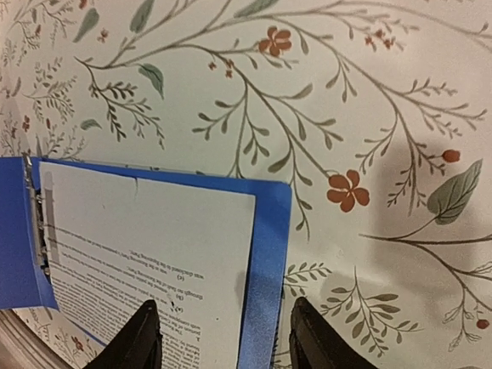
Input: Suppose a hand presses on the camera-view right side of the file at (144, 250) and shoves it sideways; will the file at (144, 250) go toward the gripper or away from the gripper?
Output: away from the gripper
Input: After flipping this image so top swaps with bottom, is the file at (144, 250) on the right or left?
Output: left
